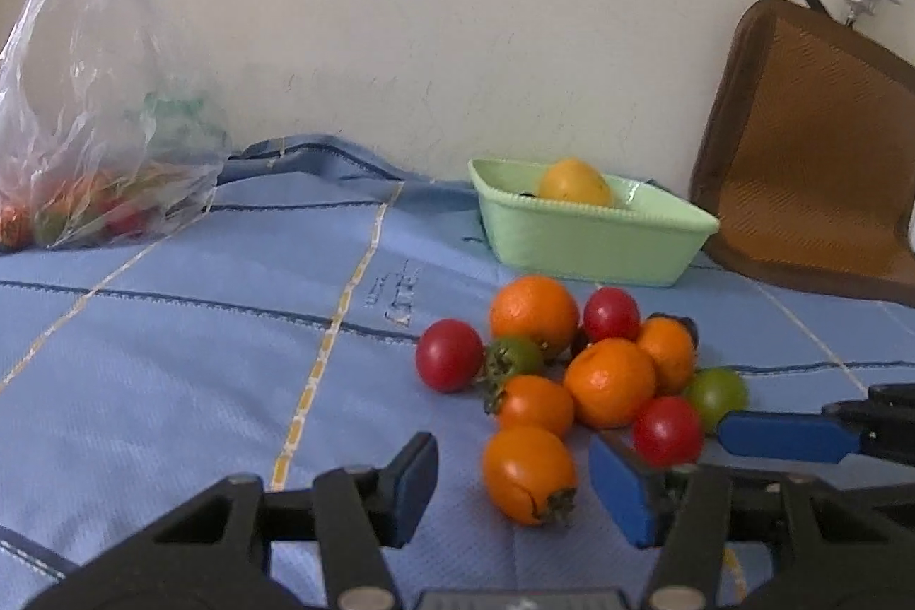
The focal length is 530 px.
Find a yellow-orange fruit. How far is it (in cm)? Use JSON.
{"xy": [574, 182], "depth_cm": 41.2}
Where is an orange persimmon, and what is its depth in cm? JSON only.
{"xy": [528, 474], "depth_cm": 16.0}
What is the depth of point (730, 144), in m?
0.483
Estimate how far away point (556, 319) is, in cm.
23.0
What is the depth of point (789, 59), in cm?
43.1
